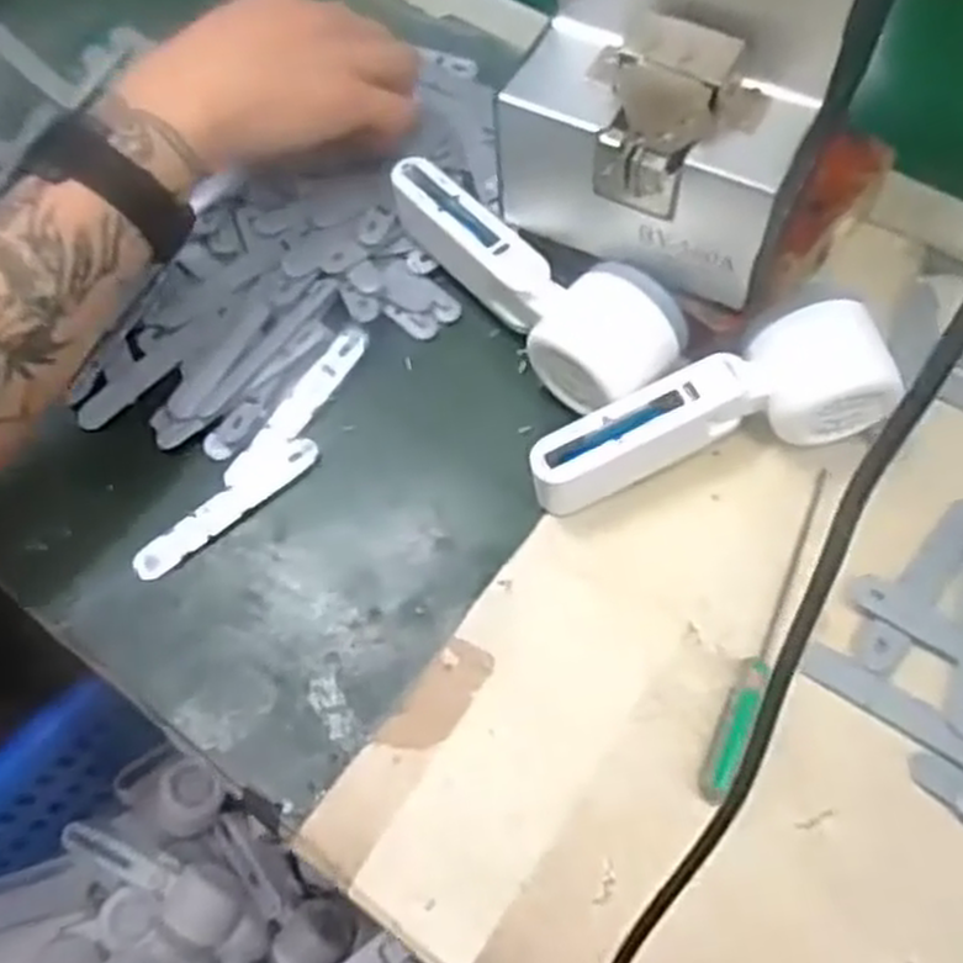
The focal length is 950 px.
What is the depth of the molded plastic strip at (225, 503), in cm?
44.1
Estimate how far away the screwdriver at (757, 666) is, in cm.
39.7
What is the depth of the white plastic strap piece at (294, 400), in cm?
46.5
